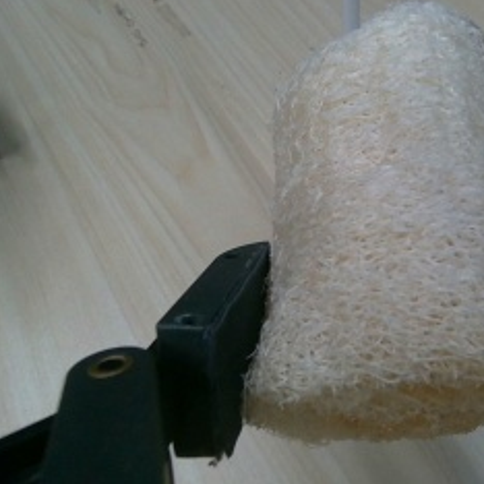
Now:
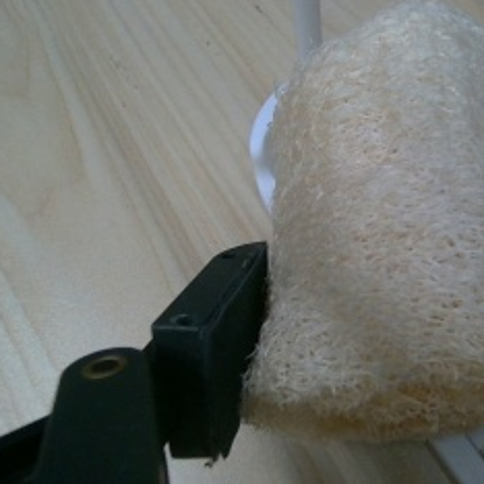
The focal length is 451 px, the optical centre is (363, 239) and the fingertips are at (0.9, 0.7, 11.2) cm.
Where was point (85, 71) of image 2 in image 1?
[202, 91]
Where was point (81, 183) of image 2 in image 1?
[208, 158]
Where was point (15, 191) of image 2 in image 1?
[168, 163]
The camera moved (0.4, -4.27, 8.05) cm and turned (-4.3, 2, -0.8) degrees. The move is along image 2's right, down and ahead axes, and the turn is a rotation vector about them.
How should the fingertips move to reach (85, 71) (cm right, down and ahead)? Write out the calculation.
In image 1: (202, 91)
Lens distortion: small
Corrected for the turn = (202, 91) rotated by (4.3, -2, 0.8) degrees = (182, 48)
Shift in x = 182 − 85 = 97 px
Pixels from centre = 182 − 363 = -181 px
Depth = (focal length × move right − pixels from centre × move ahead) / shift = (451 × 0.4 − (-181) × 8.05) / 97 = (180.4 − (-1457.05)) / 97 = 1637.45 / 97 = 16.9 cm
Right of the camera = (x − centre x) × depth / focal length = (85 − 363) × 16.9 / 451 = -10.4 cm
Down from the camera = (y − centre y) × depth / focal length = (71 − 239) × 16.9 / 451 = -6.3 cm
From the fingertips = (right, down, depth) − fingertips = (-10.4, -6.3, 16.9) − (0.9, 0.7, 11.2) = (-11.3, -7.0, 5.7) cm
If I closed now, would that point be between the fingertips? no
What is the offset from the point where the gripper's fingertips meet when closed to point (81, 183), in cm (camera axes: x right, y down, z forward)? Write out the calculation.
In image 1: (208, 158)
Lens distortion: small
Corrected for the turn = (208, 158) rotated by (4.3, -2, 0.8) degrees = (189, 119)
Shift in x = 189 − 81 = 108 px
Pixels from centre = 189 − 363 = -174 px
Depth = (focal length × move right − pixels from centre × move ahead) / shift = (451 × 0.4 − (-174) × 8.05) / 108 = (180.4 − (-1400.7)) / 108 = 1581.1 / 108 = 14.6 cm
Right of the camera = (x − centre x) × depth / focal length = (81 − 363) × 14.6 / 451 = -9.1 cm
Down from the camera = (y − centre y) × depth / focal length = (183 − 239) × 14.6 / 451 = -1.8 cm
From the fingertips = (right, down, depth) − fingertips = (-9.1, -1.8, 14.6) − (0.9, 0.7, 11.2) = (-10.0, -2.5, 3.4) cm
If I closed now, would that point be between the fingertips? no
